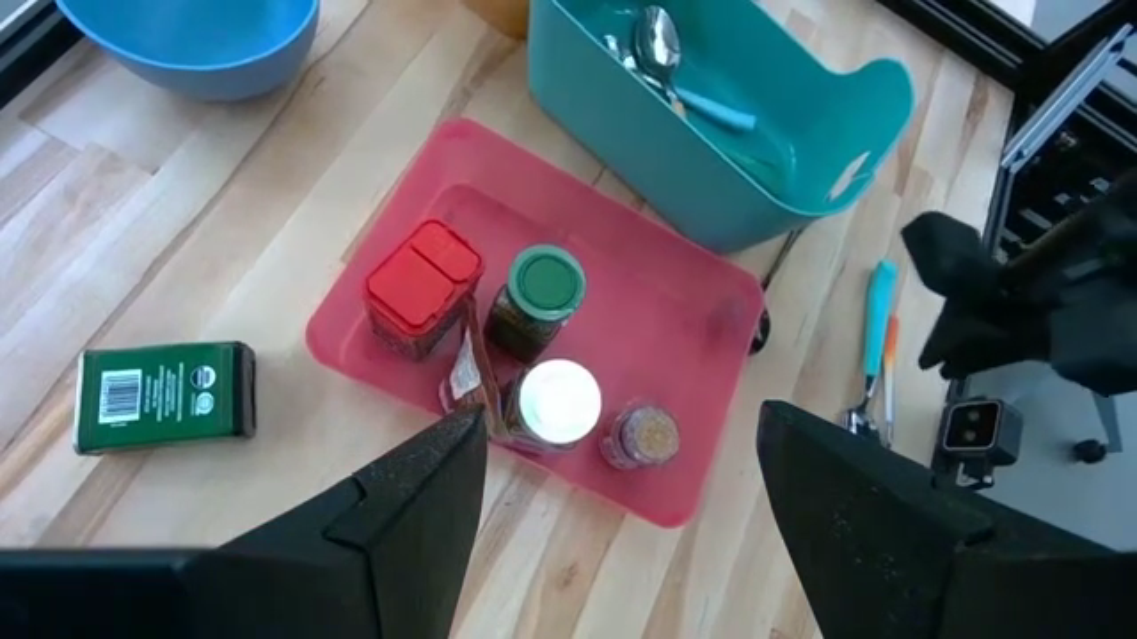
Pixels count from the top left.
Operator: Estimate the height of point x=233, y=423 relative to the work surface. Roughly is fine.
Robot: Approximately 3 cm.
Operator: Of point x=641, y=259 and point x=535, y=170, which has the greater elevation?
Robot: Point x=535, y=170.
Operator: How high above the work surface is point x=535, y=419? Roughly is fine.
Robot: Approximately 11 cm.
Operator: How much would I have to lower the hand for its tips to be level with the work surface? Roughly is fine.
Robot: Approximately 30 cm.
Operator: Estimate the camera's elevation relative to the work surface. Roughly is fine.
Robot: Approximately 40 cm.
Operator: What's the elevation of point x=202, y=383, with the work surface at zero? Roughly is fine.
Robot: Approximately 3 cm.
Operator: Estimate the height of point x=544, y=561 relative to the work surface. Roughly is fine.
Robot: Approximately 0 cm.
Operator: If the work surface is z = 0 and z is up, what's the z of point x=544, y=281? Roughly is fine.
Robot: Approximately 11 cm.
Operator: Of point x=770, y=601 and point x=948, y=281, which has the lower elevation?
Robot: Point x=770, y=601.
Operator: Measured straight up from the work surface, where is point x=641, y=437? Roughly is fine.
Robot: Approximately 6 cm.
